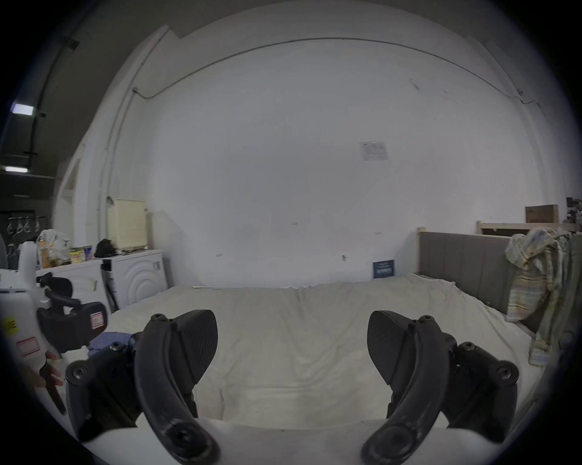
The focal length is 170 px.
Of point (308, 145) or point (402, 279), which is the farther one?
point (308, 145)

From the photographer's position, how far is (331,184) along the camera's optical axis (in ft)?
3.971

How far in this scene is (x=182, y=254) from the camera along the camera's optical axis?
1416 mm

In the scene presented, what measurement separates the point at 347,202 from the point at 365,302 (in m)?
0.713

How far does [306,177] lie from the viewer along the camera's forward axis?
1235 millimetres

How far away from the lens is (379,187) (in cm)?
115.6

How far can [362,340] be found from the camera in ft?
1.614

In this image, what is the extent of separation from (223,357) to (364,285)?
2.968 feet

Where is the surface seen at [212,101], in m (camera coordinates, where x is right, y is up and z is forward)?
(-0.837, 1.398, 1.360)

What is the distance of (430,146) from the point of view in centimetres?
105.1

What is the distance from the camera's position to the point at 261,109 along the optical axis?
127.7cm

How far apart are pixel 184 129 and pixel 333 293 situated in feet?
6.841

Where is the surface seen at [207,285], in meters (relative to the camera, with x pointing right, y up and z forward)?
(-0.740, -0.471, 1.376)

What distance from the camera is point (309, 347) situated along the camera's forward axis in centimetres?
50.6

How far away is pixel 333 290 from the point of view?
3.311 feet

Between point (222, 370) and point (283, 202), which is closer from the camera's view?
point (222, 370)

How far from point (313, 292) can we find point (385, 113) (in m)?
1.552

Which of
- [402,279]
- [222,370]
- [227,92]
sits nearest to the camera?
[222,370]

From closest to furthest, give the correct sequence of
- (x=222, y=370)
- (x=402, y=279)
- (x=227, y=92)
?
(x=222, y=370)
(x=402, y=279)
(x=227, y=92)

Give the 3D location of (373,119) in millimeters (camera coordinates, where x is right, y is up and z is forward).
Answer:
(687, 947, 1130)

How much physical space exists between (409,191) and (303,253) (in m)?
0.964

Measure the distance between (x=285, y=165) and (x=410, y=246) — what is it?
1154 millimetres

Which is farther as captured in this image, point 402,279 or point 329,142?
point 329,142
